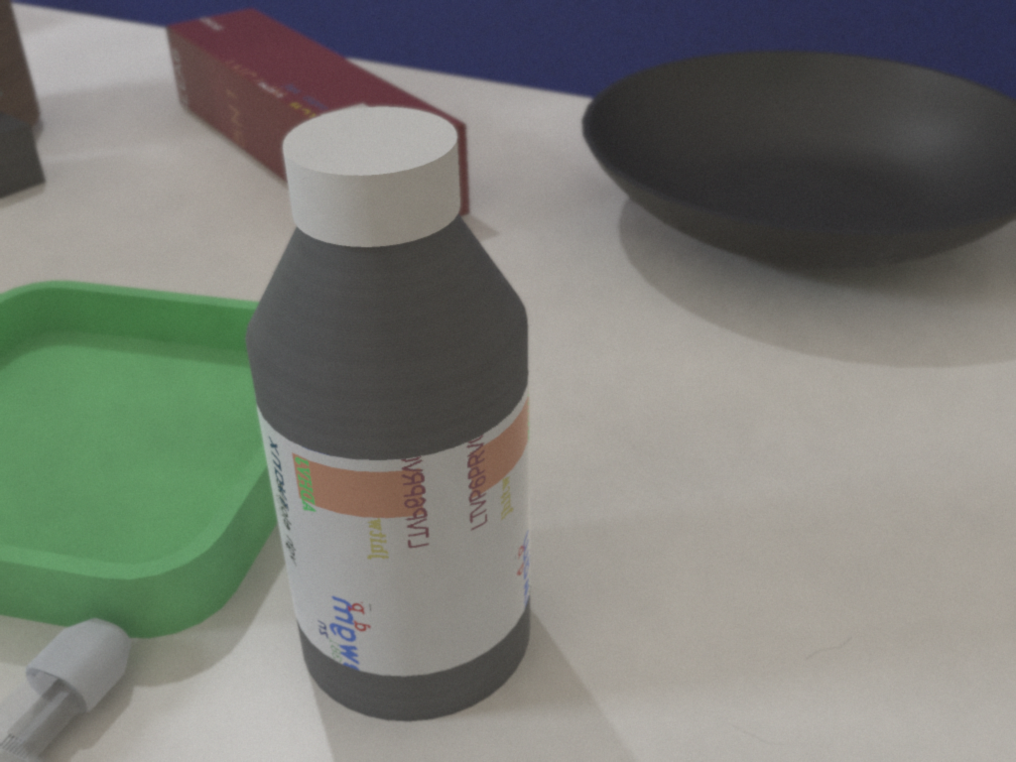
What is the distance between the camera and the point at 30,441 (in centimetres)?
31.7

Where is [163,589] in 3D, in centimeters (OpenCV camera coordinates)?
(-7.9, 4.8, 25.1)

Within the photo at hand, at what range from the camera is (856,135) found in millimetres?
468

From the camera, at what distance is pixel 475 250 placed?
0.657 ft

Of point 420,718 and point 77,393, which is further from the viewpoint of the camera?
point 77,393

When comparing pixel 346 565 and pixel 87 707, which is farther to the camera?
pixel 87 707

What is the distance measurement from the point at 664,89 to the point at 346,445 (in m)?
0.320

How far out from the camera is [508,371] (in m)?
0.201

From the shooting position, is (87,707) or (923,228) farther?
(923,228)

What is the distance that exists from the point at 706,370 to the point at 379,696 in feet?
0.523

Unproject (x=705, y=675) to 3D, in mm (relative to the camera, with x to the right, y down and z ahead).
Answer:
(44, 66, 247)

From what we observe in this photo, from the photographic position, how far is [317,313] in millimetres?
190

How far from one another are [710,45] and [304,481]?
0.580 meters

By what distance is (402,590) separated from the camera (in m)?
0.215

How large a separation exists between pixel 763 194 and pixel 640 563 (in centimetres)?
21.3

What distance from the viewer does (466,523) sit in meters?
0.210

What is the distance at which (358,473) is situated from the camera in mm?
198
